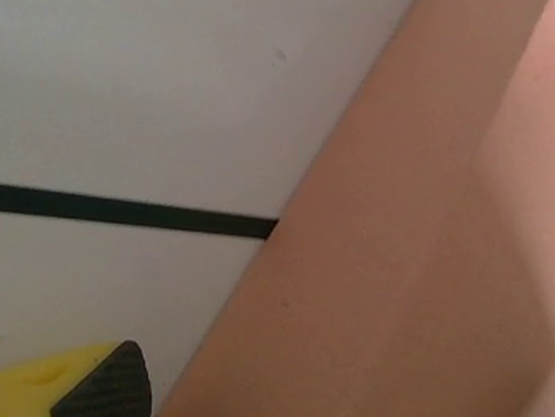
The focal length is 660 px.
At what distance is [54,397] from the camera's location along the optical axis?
0.08 m

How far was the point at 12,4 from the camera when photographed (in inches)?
3.85

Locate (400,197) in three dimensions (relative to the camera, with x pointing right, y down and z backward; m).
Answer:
(0.018, -0.002, -0.095)

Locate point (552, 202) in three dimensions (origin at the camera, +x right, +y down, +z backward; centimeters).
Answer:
(4.2, -0.1, -9.6)

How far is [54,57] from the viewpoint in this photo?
0.331ft

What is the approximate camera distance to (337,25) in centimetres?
12.8

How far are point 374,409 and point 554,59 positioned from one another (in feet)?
0.20

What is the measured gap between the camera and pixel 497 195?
0.09 metres

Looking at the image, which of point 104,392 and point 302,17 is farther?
point 302,17

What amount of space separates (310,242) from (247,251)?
1.6 centimetres

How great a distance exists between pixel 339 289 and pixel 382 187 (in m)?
0.02

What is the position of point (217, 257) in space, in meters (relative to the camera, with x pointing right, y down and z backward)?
(-0.010, 0.008, -0.115)

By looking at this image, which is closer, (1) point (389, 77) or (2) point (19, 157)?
(2) point (19, 157)

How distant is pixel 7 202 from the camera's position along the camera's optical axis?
0.322 feet

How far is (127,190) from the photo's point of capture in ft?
0.35

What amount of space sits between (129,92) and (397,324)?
2.21 inches

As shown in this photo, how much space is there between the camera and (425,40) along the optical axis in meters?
0.12

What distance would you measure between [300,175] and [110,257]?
3.7 centimetres

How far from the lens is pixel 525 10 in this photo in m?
0.10

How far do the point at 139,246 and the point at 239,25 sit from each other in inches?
1.63

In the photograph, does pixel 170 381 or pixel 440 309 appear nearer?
pixel 440 309
